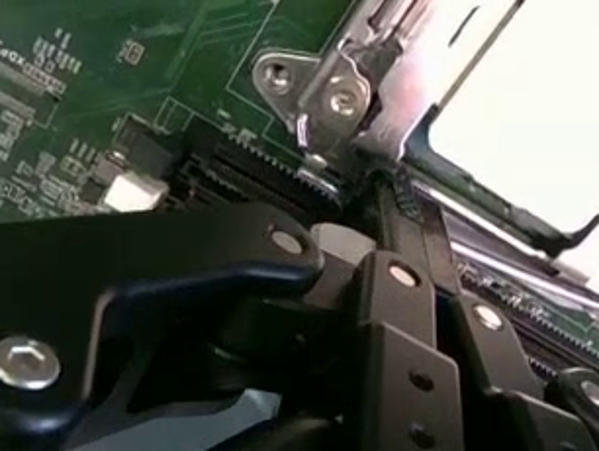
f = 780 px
How far into the scene is pixel <529, 448>, counting from the camera? Report lengths in centimetres. 9.1 centimetres
Could you estimate how far pixel <349, 357> is from the camera? Report lengths in centimetres. 10.1 centimetres
Of pixel <220, 161> and pixel <26, 234>, which one is farther from the camera? pixel <220, 161>
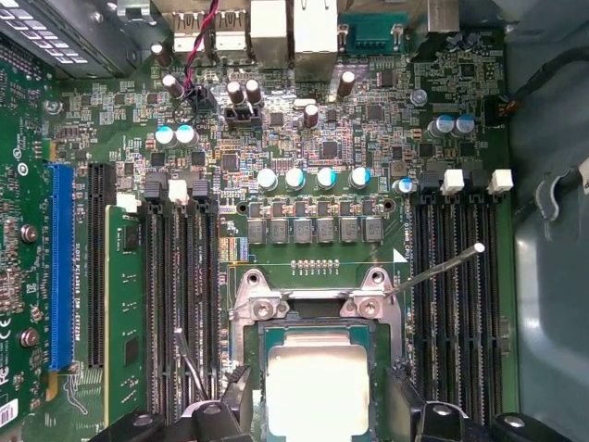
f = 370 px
How far into the scene is pixel <80, 70>, counting from the camera? Report lengths in centimetres. 16.6 centimetres
Could you estimate how far pixel <410, 19> is from the camera? Report lengths in centimetres. 16.3 centimetres
Of pixel <454, 332> and pixel <572, 385>, which one is farther from the camera? pixel <454, 332>
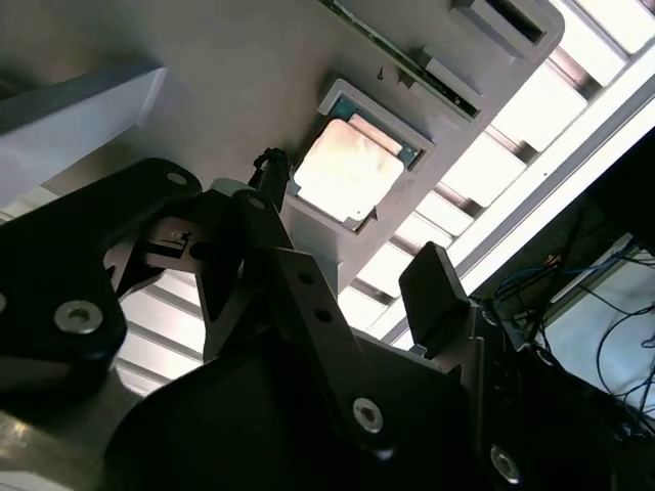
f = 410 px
How far into the scene is pixel <374, 82>, counting from the camera? Report lengths in centimetres. 18.8 centimetres
Could you estimate how far pixel <212, 390> is from the camera? Report lengths in centimetres. 6.5 centimetres
Of pixel <430, 37> and pixel <168, 445>, which one is farther from the camera? pixel <430, 37>
